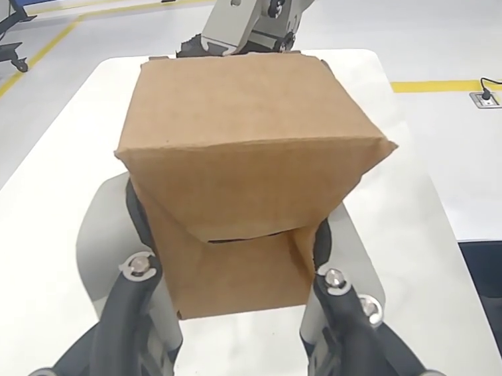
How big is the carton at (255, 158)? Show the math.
Real span ≈ 10.3 cm
Endpoints: (251, 54), (263, 308)
Apparent span = √((263 − 251)² + (308 − 54)²) = 254 px
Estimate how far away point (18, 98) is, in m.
1.979
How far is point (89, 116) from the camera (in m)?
0.563
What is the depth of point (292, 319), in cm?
29.8
